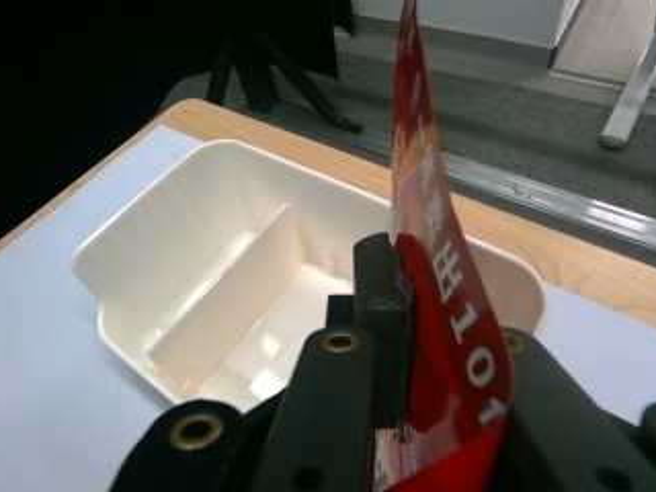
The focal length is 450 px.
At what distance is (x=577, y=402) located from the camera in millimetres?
57

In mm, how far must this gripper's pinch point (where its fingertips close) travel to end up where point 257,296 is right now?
204

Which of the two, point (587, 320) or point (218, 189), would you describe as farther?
point (218, 189)

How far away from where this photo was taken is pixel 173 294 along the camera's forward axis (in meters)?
0.32

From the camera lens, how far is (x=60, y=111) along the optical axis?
3.831 ft

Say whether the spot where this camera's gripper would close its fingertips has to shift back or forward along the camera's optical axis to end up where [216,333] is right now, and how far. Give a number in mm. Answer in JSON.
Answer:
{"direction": "forward", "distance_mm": 173}

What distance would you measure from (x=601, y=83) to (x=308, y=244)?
4.884 feet

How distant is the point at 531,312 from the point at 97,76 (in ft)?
4.29

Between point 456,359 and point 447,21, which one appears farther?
point 447,21

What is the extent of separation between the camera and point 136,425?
0.954 ft

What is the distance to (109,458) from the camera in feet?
0.93

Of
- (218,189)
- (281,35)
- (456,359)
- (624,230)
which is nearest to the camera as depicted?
(456,359)

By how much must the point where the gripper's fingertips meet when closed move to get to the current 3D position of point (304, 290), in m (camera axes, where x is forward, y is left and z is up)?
(0.213, 0.033, -0.025)

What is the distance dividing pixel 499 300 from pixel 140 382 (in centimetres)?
23.9

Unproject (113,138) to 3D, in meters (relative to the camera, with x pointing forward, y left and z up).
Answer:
(1.333, 0.619, 0.313)

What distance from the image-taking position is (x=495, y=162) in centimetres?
124.6

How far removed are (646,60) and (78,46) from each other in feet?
5.28

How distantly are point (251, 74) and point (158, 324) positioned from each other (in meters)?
1.30

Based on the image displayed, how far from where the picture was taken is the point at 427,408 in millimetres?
79

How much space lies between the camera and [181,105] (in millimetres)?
530

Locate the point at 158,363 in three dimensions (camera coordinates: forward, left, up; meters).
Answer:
(0.255, 0.094, -0.066)

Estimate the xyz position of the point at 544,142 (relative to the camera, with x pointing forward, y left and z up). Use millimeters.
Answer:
(1265, -636, 304)

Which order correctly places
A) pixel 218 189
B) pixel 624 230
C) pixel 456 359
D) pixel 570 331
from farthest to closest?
pixel 624 230, pixel 218 189, pixel 570 331, pixel 456 359

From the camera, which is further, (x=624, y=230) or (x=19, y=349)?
(x=624, y=230)

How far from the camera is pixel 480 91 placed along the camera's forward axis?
4.749 ft

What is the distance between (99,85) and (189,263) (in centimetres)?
111.7

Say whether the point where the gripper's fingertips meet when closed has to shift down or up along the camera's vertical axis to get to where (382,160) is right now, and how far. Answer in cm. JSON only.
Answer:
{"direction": "up", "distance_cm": 26.4}
